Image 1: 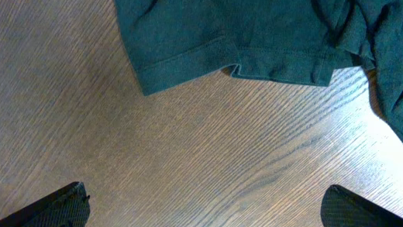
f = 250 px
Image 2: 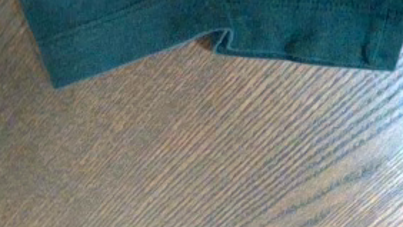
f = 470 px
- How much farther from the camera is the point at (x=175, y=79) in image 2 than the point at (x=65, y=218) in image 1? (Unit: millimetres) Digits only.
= 137
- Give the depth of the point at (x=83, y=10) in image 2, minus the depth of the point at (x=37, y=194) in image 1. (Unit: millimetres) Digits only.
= -62
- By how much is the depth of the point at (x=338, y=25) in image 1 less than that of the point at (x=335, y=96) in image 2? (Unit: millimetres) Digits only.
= 34
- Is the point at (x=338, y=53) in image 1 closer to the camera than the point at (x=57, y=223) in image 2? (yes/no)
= yes
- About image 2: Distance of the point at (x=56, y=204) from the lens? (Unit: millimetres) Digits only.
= 236
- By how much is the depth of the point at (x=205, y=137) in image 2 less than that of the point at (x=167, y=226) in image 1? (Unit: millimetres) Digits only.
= 34
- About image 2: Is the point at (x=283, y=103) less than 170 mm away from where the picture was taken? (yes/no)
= no
